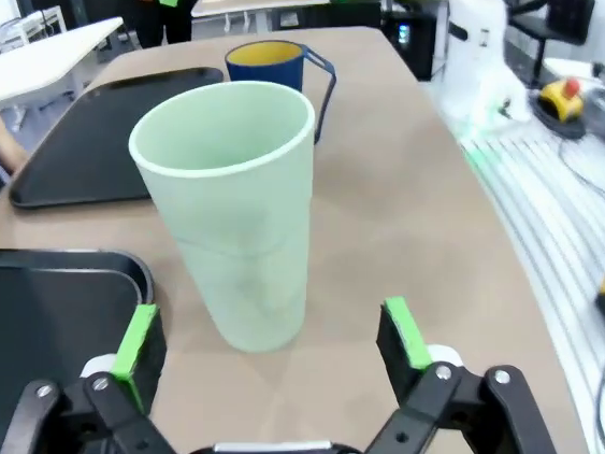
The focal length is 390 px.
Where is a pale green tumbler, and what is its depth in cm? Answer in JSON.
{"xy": [230, 218], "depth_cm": 16.3}
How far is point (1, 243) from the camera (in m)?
0.367
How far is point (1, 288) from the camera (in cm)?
31.3
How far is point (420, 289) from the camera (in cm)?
28.1
